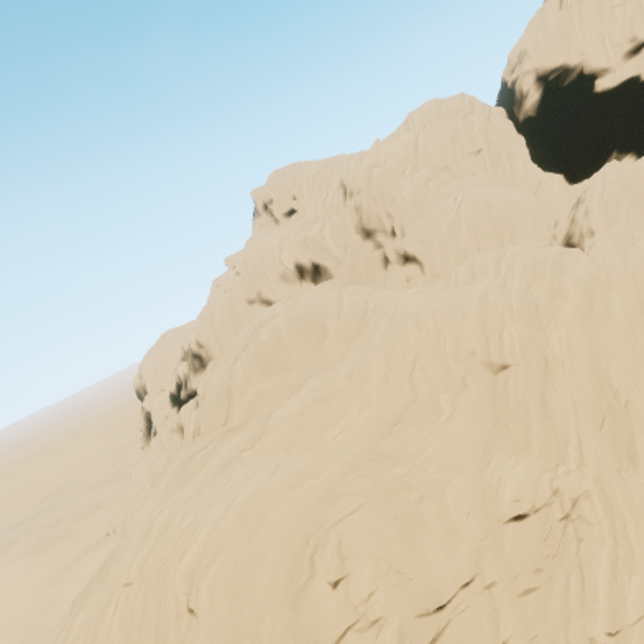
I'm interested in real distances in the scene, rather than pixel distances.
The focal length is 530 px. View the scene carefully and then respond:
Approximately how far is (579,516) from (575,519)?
0.62 ft

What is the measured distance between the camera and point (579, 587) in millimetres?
19187

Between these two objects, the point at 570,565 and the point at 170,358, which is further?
the point at 170,358

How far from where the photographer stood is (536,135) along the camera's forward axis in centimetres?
4963

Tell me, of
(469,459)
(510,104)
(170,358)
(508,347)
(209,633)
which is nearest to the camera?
(209,633)

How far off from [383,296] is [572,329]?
34.6ft

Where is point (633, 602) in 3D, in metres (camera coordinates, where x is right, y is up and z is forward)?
(11.33, -10.09, 18.55)

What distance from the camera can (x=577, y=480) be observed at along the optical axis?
2039 cm

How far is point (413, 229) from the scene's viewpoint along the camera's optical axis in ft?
127

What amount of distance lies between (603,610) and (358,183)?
34.3 metres

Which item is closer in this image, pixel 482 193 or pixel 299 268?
pixel 482 193

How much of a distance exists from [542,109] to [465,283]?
27.4m

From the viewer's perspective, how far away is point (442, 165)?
46.4 metres

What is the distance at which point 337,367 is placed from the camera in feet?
85.8

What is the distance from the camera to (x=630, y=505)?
20.8m

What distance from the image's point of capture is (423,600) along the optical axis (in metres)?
17.5

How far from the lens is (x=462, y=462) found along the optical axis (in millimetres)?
22606

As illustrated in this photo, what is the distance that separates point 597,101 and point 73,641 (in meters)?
51.3

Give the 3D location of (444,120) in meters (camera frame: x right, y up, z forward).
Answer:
(12.53, 20.55, 50.77)

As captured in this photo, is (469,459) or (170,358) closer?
(469,459)

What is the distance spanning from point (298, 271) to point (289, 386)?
67.1 ft

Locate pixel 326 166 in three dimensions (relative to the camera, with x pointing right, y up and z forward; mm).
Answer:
(660, 16634, 55033)

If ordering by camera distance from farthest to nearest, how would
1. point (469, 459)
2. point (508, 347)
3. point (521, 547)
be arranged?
1. point (508, 347)
2. point (469, 459)
3. point (521, 547)
